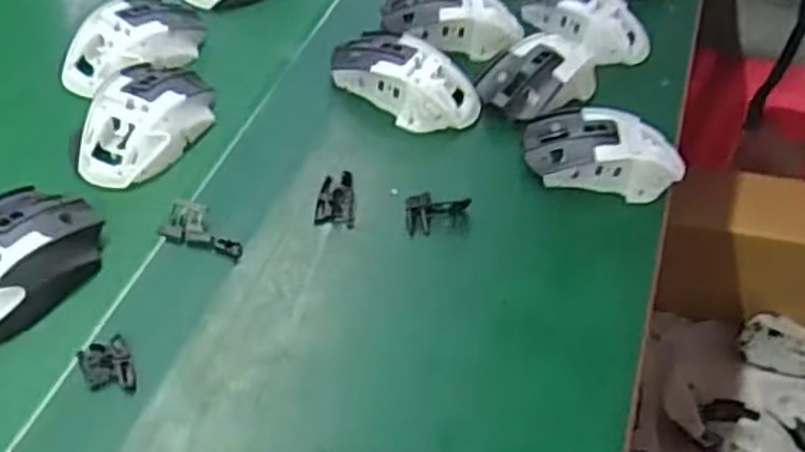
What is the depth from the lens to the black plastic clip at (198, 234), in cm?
50.4
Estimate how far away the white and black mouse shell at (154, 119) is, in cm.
55.2
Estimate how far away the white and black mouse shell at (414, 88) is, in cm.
59.4
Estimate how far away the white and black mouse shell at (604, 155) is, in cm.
56.9
